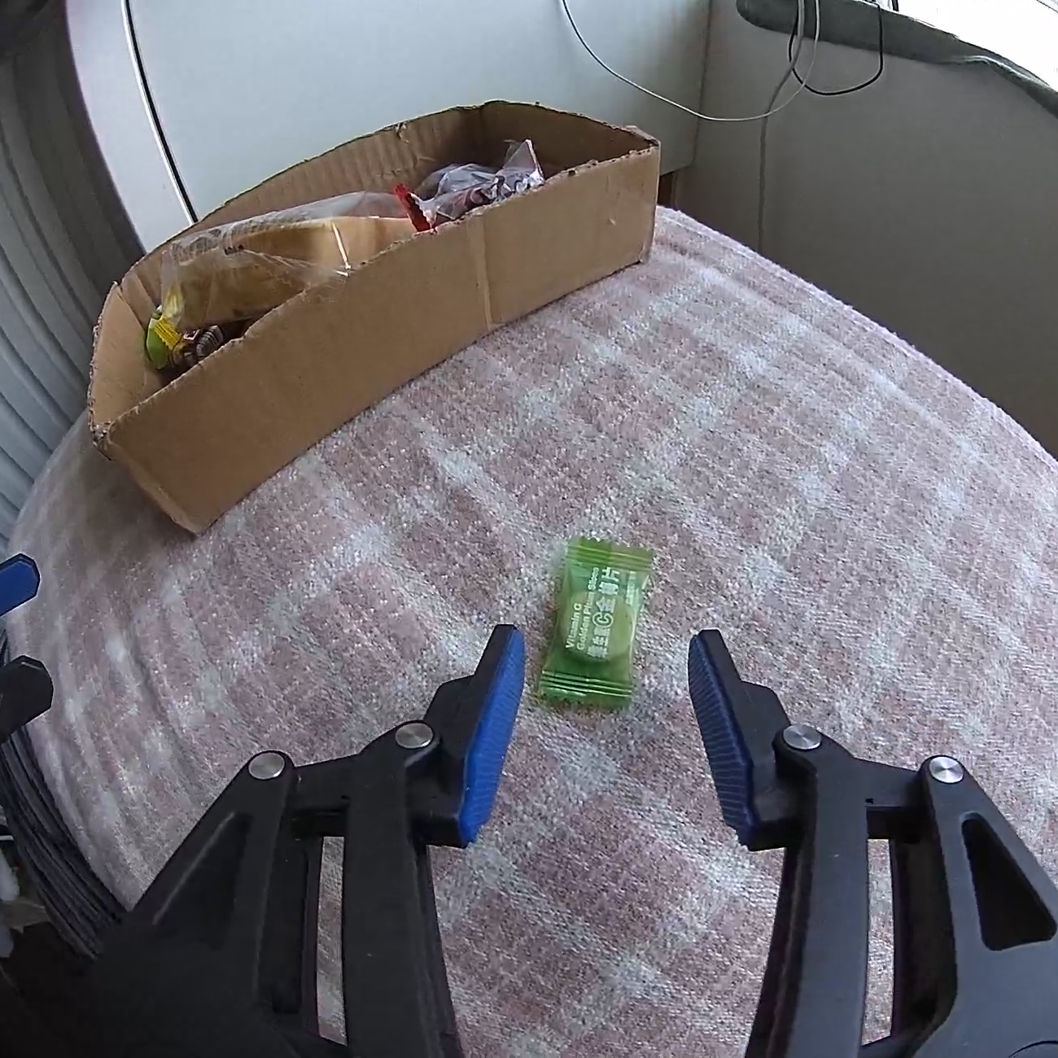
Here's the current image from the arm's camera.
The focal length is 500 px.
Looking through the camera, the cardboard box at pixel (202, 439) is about one hundred twenty-three millimetres away.
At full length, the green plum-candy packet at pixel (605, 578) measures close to forty-seven millimetres.
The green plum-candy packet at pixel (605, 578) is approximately twenty-two millimetres in width.
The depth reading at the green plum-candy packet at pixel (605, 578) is one hundred forty-two millimetres.
